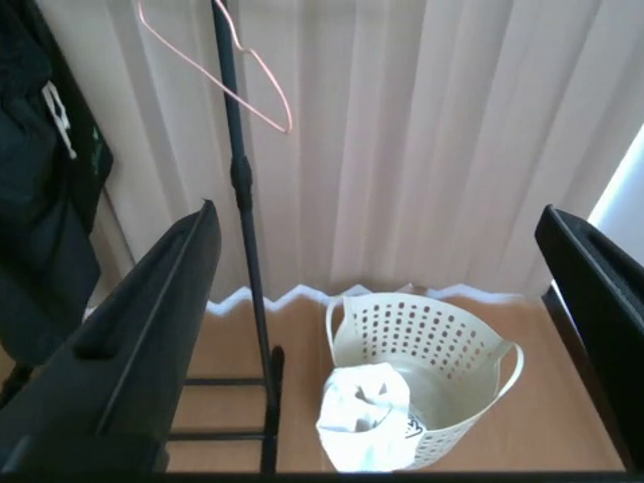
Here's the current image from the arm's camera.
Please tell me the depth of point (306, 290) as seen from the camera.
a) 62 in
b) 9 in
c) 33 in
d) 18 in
a)
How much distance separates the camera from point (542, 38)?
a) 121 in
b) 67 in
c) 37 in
c)
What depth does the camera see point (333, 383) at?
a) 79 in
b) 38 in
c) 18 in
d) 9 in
b)
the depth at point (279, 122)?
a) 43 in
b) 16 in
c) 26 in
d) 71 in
a)
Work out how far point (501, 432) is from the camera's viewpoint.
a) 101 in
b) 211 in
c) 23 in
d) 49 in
d)
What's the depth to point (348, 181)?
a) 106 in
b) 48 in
b)
